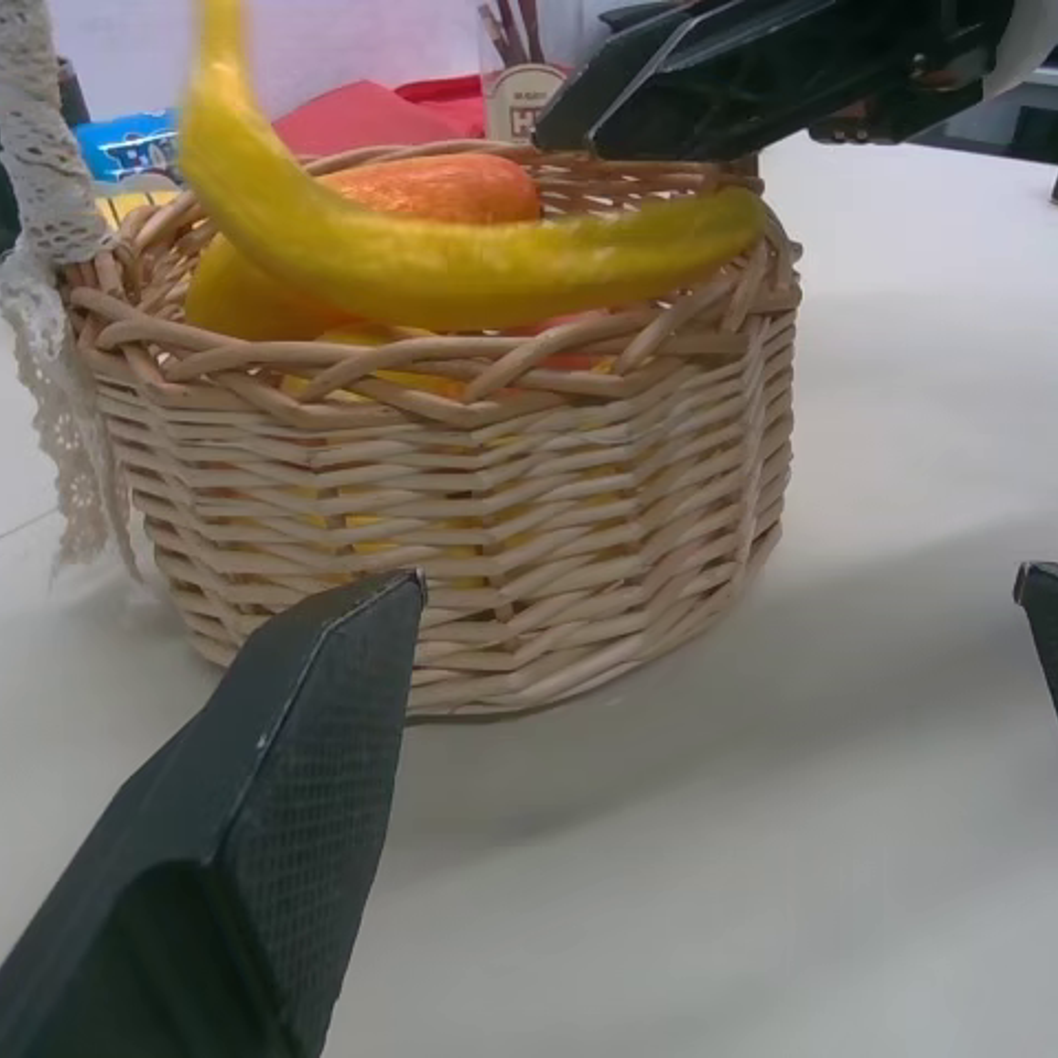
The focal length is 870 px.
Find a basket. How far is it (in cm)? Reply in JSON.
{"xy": [587, 512], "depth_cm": 19.6}
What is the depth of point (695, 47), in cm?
18.6
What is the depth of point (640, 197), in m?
0.315
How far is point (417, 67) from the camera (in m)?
0.802
